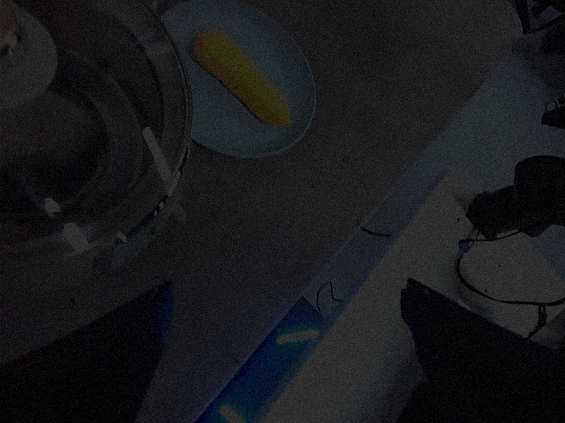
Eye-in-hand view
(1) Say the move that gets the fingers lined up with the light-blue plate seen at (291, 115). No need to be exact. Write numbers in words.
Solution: three millimetres to the right / eleven millimetres up
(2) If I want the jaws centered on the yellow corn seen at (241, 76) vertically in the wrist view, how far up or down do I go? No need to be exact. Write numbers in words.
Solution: fifty-eight millimetres up
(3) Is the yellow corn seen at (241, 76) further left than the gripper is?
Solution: yes
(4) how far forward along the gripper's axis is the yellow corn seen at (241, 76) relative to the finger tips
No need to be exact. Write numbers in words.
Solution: three hundred forty-nine millimetres
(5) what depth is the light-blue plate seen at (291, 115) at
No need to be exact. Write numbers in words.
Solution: four hundred eighty-five millimetres
